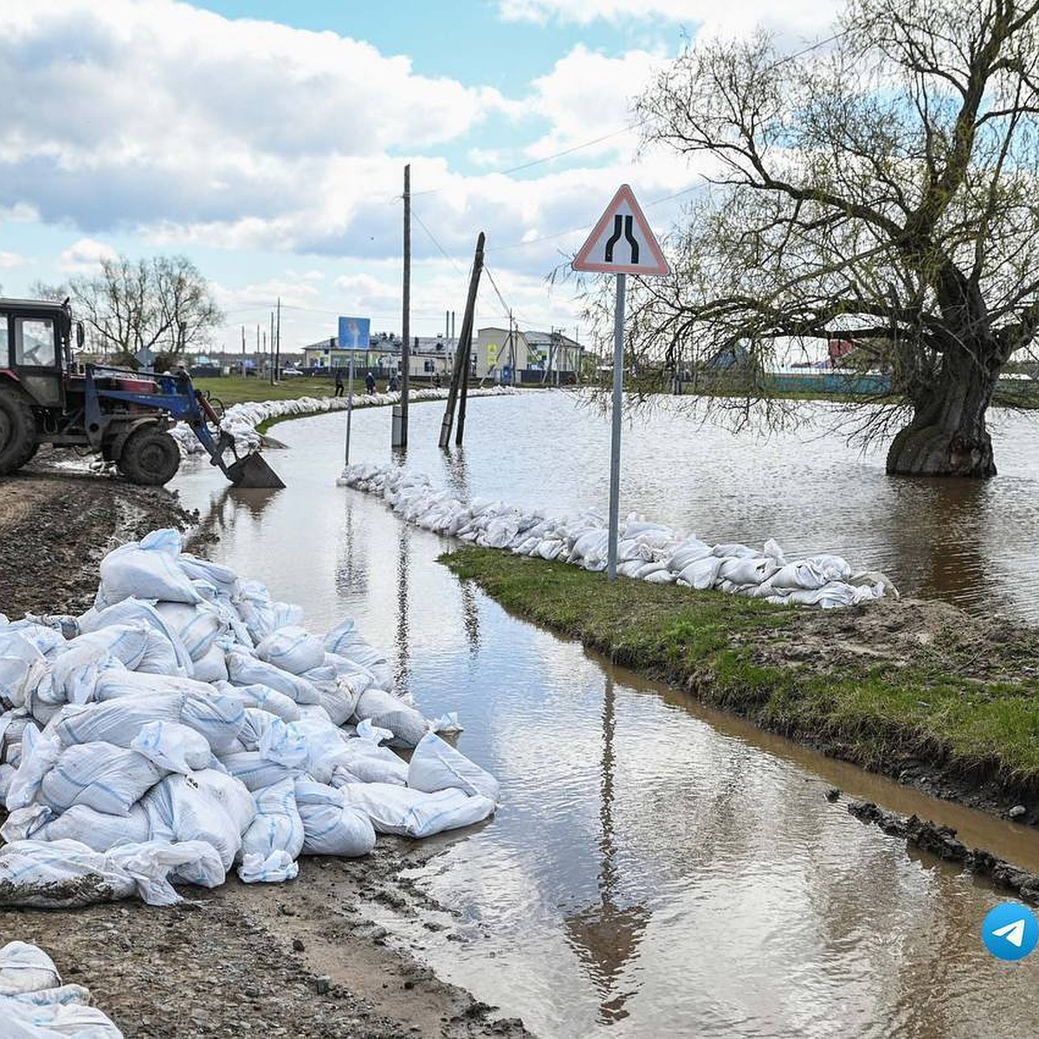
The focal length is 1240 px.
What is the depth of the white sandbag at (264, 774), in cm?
528.1
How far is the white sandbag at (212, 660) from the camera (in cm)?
623.4
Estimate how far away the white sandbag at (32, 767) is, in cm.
489.5
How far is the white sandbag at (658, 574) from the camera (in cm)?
1094.5
